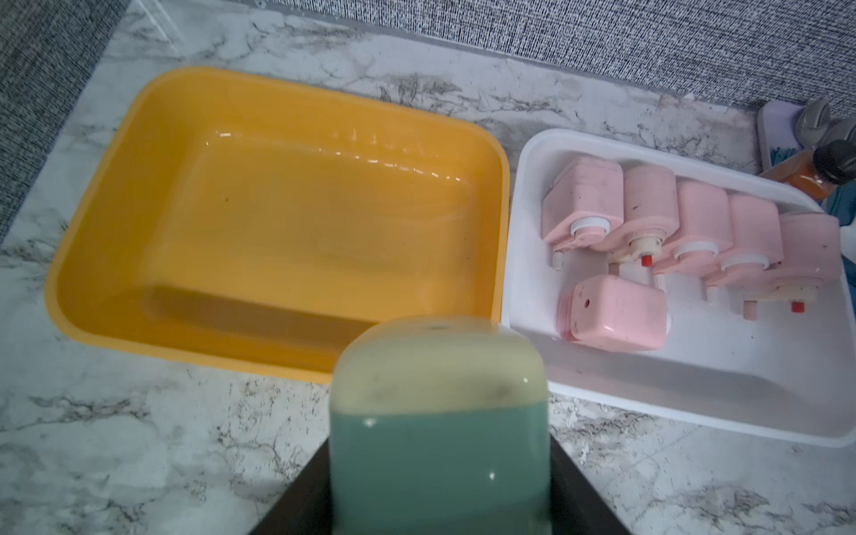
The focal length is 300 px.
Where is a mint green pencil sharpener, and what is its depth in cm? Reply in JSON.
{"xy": [440, 417], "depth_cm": 6.7}
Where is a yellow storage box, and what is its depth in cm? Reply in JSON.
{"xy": [277, 222], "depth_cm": 32.0}
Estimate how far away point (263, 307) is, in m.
0.298
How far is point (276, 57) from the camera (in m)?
0.377
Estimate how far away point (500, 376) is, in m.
0.070
